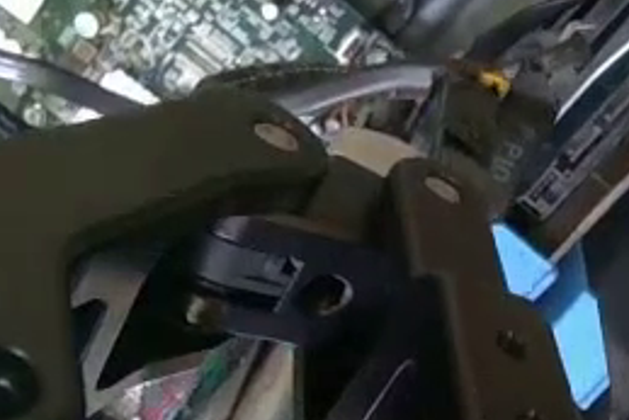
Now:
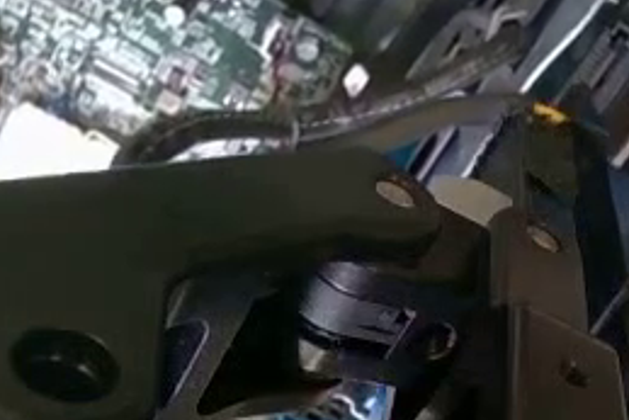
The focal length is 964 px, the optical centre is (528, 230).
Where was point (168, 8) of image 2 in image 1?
[264, 5]
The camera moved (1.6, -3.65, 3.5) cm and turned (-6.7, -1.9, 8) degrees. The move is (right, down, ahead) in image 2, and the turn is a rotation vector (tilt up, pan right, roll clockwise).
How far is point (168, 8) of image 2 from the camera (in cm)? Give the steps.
In image 1: (264, 5)
Lens distortion: small
Corrected for the turn = (264, 5) rotated by (6.7, 1.9, -8) degrees = (253, -76)
Shift in x = 253 − 168 = 85 px
Pixels from centre = 253 − 528 = -275 px
Depth = (focal length × move right − pixels from centre × move ahead) / shift = (964 × 1.6 − (-275) × 3.5) / 85 = (1542.4 − (-962.5)) / 85 = 2504.9 / 85 = 29.5 cm
